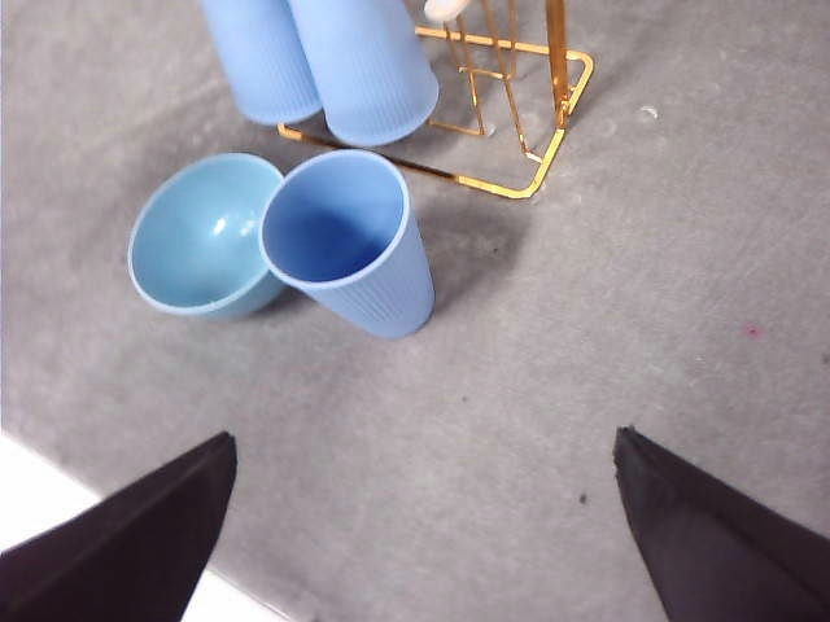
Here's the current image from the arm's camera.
**Question:** Please work out how wide the cup at (339,230) is. Reply in plain English.
**Answer:** Somewhere near 99 mm.

**Question:** I'd like the distance from the camera to the cup at (339,230). Reply in plain English.
**Answer:** The depth is 351 mm.

**Question:** how far away is the bowl from the camera in this shot
Reply in plain English.
**Answer:** Close to 427 mm.

